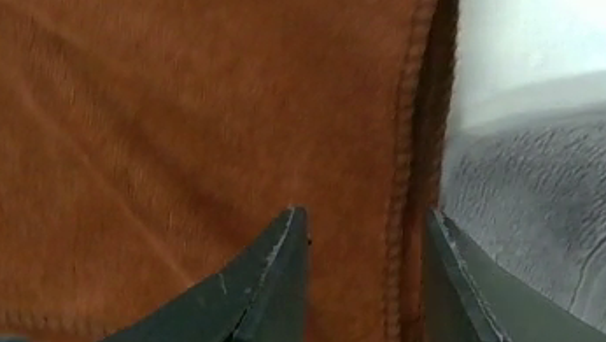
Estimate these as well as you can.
Question: How far left or right of the fingertips is the brown hem seen at (58, 99)? Reply in plain English.
Answer: Looks like 3.7 inches left.

Question: Approach-axis distance from fingertips to the brown hem seen at (58, 99), please. Reply in plain English.
Answer: Around 2.5 inches to go.

